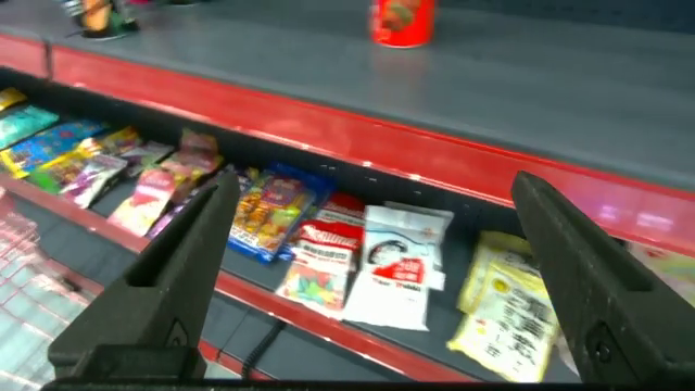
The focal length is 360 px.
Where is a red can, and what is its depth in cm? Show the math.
Position in the image: (404, 22)
Opposite edges: (371, 23), (432, 23)
Apparent size = 432 - 371 = 61 px
Physical size: about 6.4 cm
Depth = focal length * physical size / apparent size = 360 * 6.4 / 61 = 37.8 cm
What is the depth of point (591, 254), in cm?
8.7
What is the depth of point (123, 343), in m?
0.064
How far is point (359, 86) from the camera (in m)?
0.320
